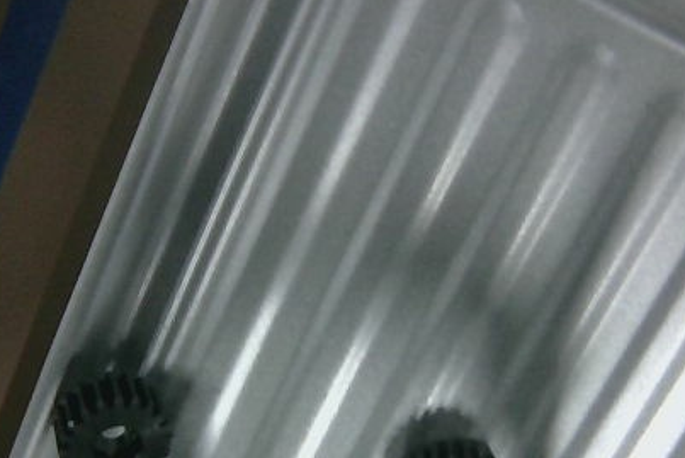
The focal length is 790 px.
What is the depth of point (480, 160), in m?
0.154
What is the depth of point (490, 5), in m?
0.147
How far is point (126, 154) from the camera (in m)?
0.157
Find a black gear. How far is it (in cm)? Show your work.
Pixel: (111, 428)
Opposite edges: (58, 450), (162, 414)
Apparent size = sqrt((162 - 58)**2 + (450 - 414)**2) = 110 px
True size ~ 2.1 cm
Distance = focal length * true size / apparent size = 790 * 2.1 / 110 = 15.1 cm
